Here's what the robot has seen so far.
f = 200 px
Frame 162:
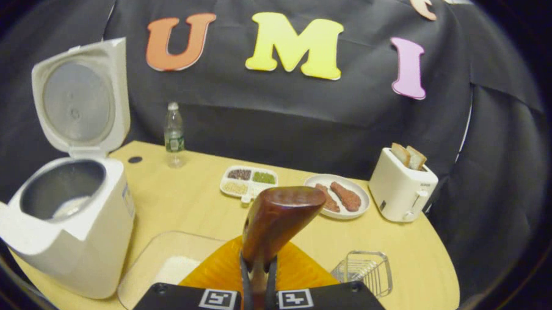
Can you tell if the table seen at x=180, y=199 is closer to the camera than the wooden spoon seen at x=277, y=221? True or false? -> False
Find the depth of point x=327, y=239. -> Around 38.3 cm
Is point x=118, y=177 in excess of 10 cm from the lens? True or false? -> True
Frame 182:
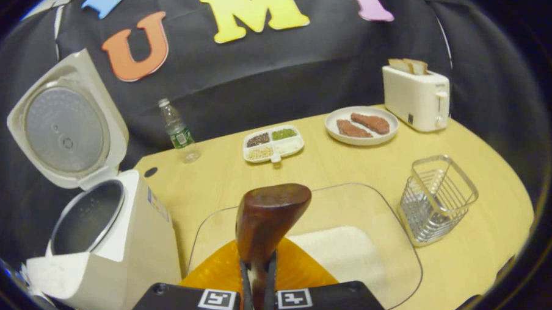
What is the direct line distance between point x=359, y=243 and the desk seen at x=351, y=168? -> Around 18.7 cm
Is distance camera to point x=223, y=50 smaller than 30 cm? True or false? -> False
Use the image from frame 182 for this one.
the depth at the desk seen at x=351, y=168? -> Around 38.5 cm
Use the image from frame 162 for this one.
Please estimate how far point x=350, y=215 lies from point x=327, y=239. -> Around 10.1 cm
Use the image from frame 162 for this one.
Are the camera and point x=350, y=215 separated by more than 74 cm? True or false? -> False
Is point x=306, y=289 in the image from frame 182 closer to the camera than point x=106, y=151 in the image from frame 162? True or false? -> True
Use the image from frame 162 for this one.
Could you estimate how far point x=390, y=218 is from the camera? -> Around 44.1 cm
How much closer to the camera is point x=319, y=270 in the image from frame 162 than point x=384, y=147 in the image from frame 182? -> 32.1 cm
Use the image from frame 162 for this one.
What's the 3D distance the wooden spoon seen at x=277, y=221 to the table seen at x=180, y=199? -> Around 45.4 cm
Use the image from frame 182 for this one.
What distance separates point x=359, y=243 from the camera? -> Around 23.9 cm
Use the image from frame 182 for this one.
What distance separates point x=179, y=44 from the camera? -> Around 54.9 cm
